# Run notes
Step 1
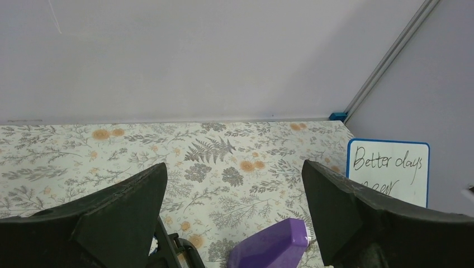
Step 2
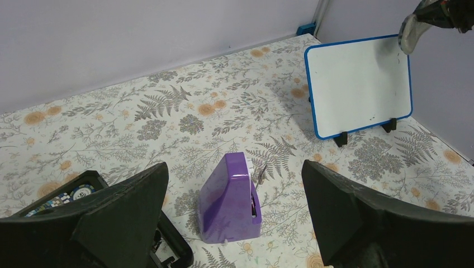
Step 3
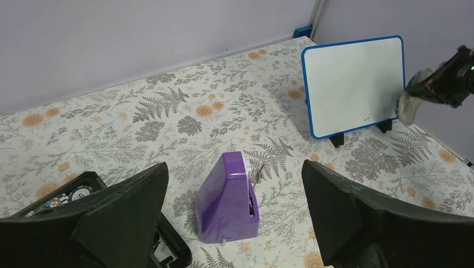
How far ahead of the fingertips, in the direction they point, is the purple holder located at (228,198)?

5.9 centimetres

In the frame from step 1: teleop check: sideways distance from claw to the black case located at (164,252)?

left by 11.9 centimetres

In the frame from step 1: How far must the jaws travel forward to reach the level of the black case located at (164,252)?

2.4 centimetres

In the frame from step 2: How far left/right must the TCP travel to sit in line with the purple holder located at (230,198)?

left by 0.8 centimetres

